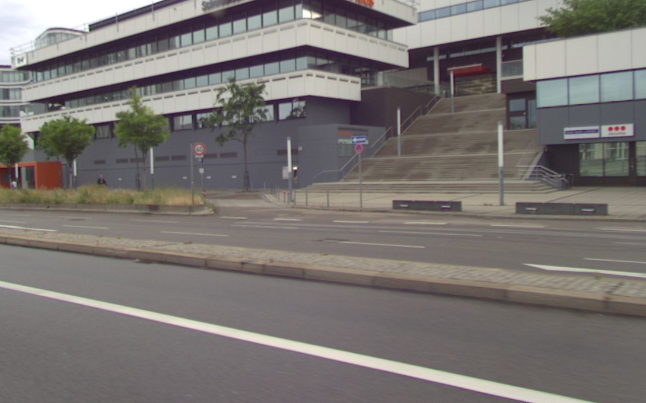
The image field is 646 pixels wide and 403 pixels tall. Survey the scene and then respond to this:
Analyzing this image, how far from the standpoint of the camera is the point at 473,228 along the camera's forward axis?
17528 millimetres

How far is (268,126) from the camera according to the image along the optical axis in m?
52.5

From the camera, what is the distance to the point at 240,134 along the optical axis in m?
54.6

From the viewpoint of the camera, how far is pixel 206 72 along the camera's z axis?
59.1 meters

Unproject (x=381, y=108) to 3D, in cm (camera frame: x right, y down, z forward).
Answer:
(507, -804, 5329)

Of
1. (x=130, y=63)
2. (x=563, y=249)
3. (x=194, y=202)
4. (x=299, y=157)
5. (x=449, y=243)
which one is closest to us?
(x=563, y=249)

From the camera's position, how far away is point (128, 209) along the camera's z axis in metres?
29.9

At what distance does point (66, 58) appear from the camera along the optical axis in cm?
6899

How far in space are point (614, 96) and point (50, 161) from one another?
200 ft

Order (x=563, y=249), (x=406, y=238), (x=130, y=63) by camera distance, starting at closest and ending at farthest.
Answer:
(x=563, y=249)
(x=406, y=238)
(x=130, y=63)

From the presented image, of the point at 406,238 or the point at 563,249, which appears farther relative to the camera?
the point at 406,238

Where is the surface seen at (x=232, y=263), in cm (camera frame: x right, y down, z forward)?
(-153, 101, 986)

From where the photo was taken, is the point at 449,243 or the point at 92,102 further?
the point at 92,102

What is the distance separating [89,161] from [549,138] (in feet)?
169

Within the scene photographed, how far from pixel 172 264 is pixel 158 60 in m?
51.3

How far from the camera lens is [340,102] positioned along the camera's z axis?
53.7 metres

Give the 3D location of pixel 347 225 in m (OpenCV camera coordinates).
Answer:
(0.72, 0.74, 19.30)

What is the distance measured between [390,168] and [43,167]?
46.1 metres

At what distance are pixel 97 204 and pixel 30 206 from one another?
6.65 m

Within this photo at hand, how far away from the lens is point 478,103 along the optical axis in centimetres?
5765

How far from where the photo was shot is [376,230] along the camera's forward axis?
56.0 feet

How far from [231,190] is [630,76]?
30001 millimetres

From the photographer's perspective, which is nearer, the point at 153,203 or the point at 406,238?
the point at 406,238
